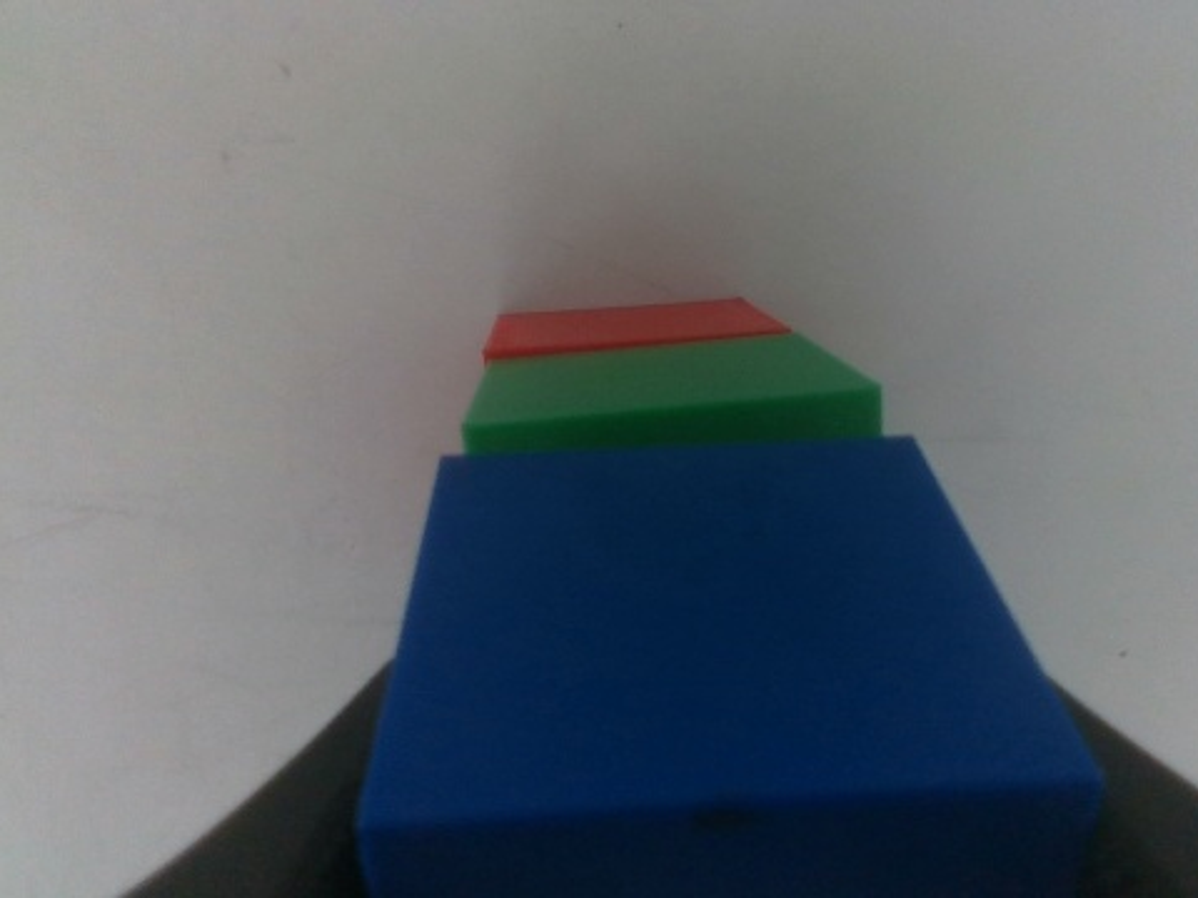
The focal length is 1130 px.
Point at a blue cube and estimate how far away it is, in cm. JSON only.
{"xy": [725, 662], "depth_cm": 10.6}
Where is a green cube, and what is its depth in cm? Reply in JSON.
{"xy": [672, 397], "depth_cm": 16.7}
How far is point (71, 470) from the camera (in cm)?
22.0
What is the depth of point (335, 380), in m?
0.22
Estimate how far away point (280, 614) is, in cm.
23.2
